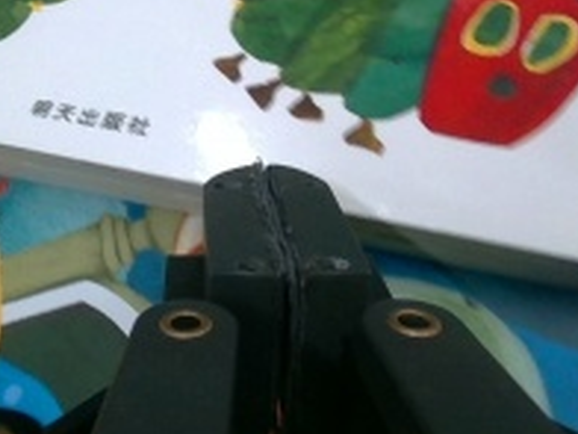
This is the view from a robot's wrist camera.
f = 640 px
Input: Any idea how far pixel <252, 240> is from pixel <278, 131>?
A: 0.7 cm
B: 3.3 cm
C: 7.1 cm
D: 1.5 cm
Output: B
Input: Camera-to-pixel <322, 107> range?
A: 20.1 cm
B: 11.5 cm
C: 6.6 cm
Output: B
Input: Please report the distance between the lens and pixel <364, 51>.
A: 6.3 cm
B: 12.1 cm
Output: B
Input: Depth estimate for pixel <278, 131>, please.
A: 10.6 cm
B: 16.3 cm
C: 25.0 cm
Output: A
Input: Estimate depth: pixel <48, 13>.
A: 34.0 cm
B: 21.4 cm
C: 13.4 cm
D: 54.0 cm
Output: C
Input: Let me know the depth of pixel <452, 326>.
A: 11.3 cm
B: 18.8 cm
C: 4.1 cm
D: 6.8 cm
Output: D
